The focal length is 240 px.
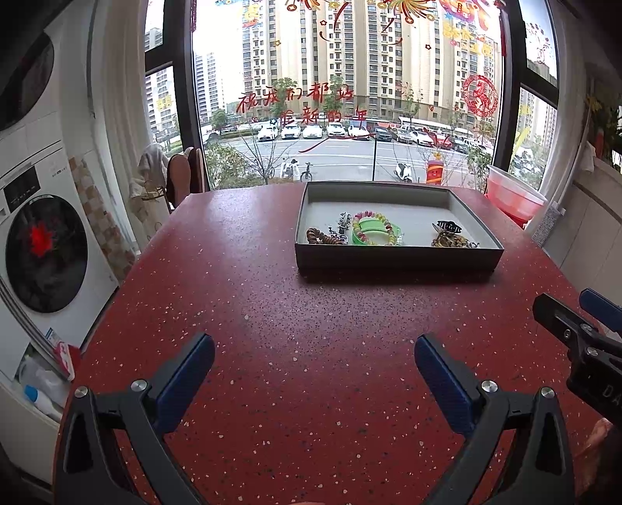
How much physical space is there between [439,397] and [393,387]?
108 millimetres

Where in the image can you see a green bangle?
[375, 233]

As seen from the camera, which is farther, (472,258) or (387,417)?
(472,258)

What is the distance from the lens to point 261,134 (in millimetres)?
1066

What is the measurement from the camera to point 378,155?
1.119 meters

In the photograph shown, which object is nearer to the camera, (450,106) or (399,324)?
(399,324)

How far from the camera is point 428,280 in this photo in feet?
0.893

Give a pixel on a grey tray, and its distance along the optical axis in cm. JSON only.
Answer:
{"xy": [393, 259], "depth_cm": 27.5}

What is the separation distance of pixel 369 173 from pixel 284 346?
1171 mm

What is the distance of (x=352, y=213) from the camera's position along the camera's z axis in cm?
39.8

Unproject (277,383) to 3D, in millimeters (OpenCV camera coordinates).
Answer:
(-30, 98, 182)

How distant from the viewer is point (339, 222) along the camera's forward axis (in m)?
0.363

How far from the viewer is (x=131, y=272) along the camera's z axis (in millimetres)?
298

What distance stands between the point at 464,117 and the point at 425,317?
1.300 metres

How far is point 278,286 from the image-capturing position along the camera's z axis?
0.893 feet

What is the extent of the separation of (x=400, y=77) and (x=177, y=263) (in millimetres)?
1221

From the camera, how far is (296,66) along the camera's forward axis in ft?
2.741

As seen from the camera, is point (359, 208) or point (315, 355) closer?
point (315, 355)

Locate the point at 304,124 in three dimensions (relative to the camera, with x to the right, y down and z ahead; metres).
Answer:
(-0.046, -0.694, 1.030)
